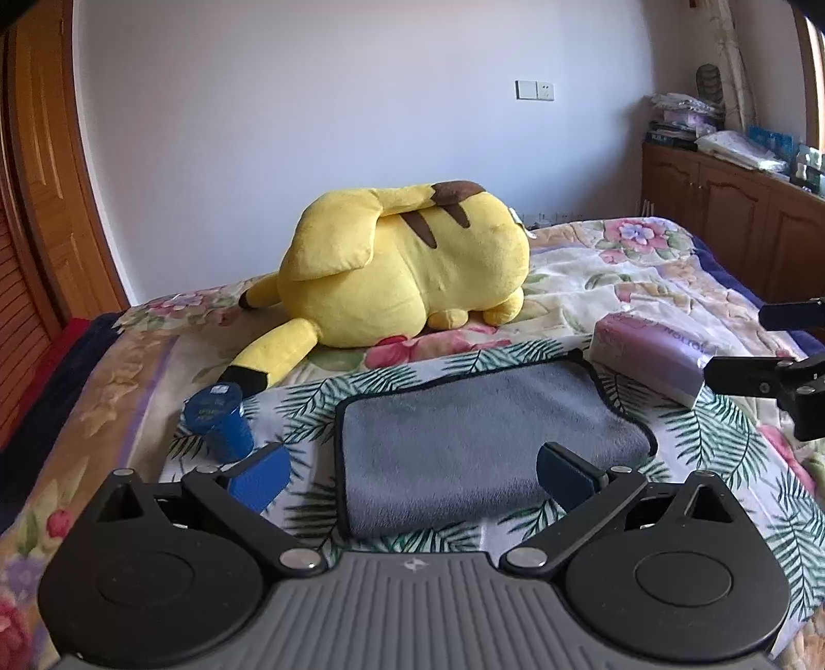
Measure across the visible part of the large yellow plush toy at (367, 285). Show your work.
Real size ≈ 22.2 cm
Opposite edges: (341, 189), (383, 341)
Size in pixels = √((383 - 341)² + (341 - 189)²) = 158 px
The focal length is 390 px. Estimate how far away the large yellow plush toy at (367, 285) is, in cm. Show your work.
Distance = focal length · real size / size in pixels = 390 · 22.2 / 158 = 54.8 cm
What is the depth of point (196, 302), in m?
0.72
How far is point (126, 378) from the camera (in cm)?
48.0
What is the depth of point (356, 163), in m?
1.32
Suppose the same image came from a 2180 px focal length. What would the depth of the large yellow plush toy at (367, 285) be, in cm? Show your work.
Distance = focal length · real size / size in pixels = 2180 · 22.2 / 158 = 306.3 cm
